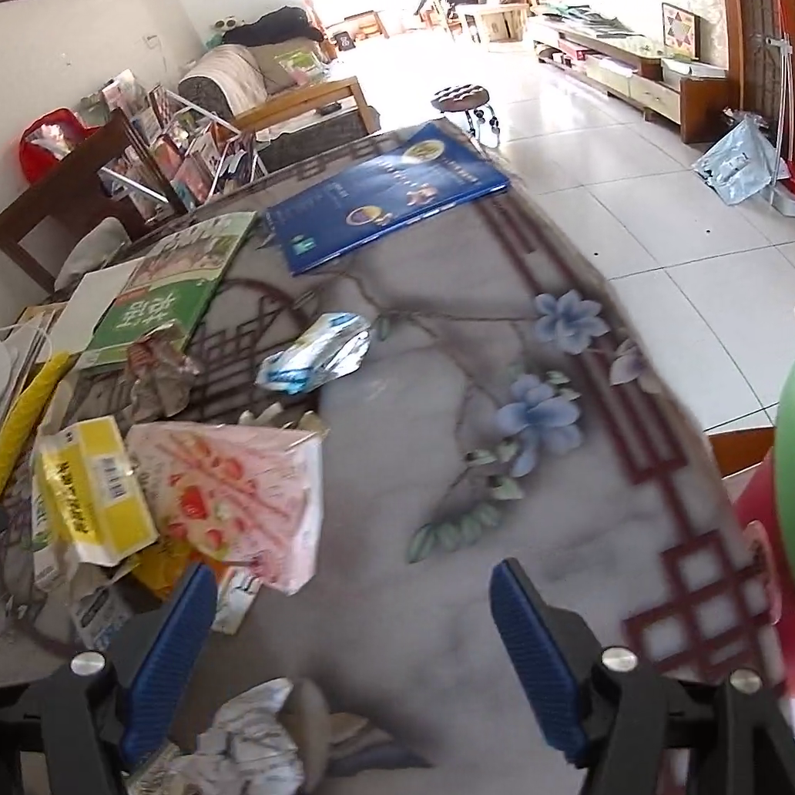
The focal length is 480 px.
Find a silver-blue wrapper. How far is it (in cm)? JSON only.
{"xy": [316, 354], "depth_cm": 34.1}
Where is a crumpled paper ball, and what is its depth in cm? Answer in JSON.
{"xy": [250, 763], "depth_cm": 18.8}
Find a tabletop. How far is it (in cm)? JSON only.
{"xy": [512, 501], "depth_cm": 26.5}
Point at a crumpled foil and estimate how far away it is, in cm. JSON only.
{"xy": [162, 374], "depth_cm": 37.1}
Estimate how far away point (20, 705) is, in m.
0.06
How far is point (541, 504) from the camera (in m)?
0.26
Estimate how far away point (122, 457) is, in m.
0.28
